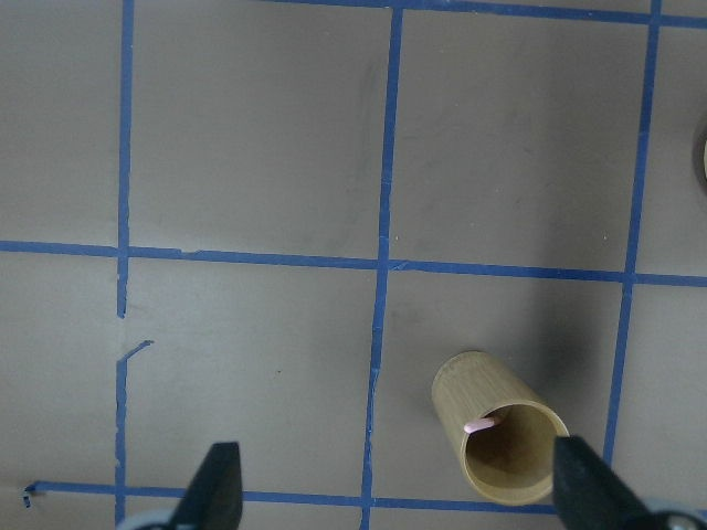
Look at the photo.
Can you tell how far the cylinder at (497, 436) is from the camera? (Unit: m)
0.476 m.
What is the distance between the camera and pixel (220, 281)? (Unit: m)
0.490 m.
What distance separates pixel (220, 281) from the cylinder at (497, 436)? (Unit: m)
0.298 m.
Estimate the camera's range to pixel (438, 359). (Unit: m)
0.501 m.
